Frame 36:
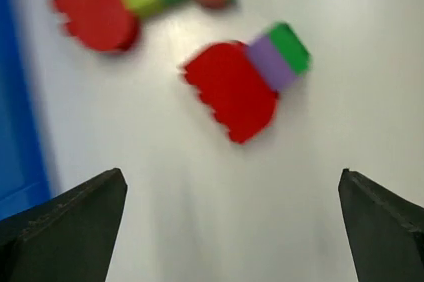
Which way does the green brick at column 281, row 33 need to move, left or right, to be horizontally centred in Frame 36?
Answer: left
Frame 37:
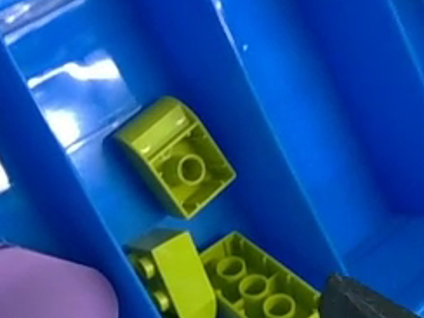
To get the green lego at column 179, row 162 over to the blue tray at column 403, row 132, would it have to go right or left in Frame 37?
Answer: right
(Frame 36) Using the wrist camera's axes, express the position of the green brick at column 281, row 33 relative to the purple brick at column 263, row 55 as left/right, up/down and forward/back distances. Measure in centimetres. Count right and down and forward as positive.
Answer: (1.0, -1.2, 0.0)
